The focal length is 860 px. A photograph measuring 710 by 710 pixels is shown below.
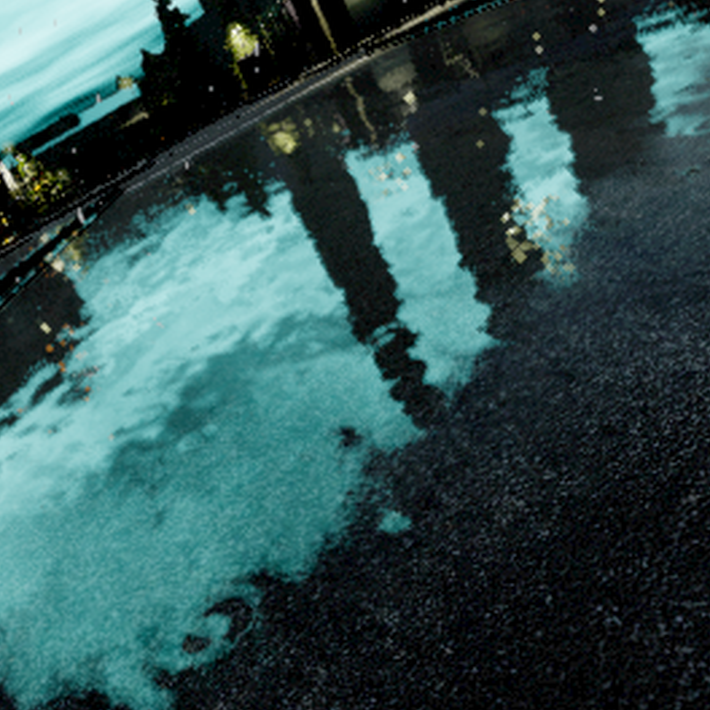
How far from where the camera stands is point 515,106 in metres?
6.28

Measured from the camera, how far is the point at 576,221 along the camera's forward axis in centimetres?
324

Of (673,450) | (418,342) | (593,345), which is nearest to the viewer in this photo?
(673,450)

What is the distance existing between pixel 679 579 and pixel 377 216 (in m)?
3.86

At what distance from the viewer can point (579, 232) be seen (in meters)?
3.12

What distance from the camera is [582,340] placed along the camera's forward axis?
231cm

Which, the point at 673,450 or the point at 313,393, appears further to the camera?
the point at 313,393

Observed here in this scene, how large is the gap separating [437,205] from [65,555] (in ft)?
9.10

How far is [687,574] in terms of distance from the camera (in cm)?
136

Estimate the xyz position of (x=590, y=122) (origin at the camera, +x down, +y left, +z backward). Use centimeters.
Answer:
(-113, -113, -465)

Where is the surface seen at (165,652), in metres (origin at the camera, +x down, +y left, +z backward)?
(0.64, 0.41, -1.76)

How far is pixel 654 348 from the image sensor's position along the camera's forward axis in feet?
6.87

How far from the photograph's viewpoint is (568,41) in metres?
8.08

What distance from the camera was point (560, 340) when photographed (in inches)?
93.1

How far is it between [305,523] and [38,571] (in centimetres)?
99

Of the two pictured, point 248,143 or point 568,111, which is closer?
point 568,111

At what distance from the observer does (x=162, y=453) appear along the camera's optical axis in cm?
297

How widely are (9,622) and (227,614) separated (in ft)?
2.73

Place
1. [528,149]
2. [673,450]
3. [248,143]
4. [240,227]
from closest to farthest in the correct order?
[673,450] < [528,149] < [240,227] < [248,143]

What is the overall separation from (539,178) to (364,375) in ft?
5.65

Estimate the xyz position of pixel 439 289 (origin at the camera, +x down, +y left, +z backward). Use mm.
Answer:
(-226, -287, -3253)

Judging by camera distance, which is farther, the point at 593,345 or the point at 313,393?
the point at 313,393

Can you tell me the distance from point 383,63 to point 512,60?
46.1 feet
